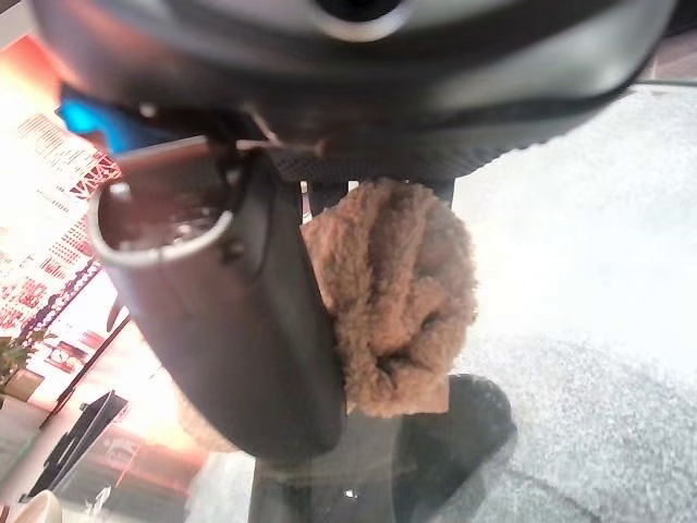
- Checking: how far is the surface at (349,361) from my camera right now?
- 7 cm.
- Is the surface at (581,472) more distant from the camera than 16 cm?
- Yes.
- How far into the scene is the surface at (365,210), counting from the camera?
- 7 cm.
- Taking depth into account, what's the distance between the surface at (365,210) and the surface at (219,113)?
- 3 cm.
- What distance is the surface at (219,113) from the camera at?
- 4 cm.
